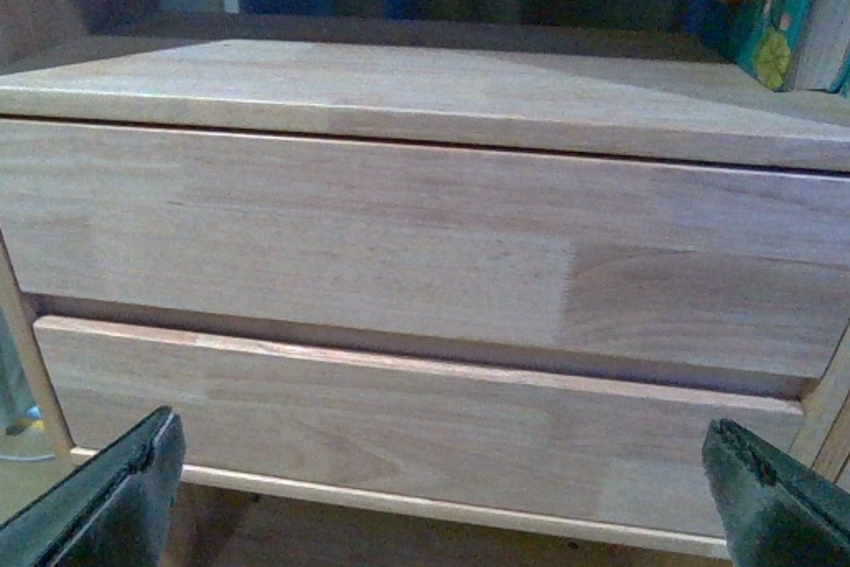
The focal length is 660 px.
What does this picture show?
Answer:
It shows a close view of a pale wooden piece of furniture with two wide drawers, one above the other.
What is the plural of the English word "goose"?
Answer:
The plural of "goose" is "geese".
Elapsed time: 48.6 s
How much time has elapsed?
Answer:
The elapsed time is 48.6 seconds.
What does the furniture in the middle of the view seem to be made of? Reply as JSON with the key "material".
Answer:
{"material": "wood"}
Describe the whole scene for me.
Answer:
A light wooden unit with two stacked drawers fills most of the view, with a flat surface above them and an open space below. Something with a green and yellow cover stands on the surface at the upper right. Dark gripper fingers reach in from the lower left and lower right corners.
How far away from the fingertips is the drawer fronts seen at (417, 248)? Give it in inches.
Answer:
11.9 in
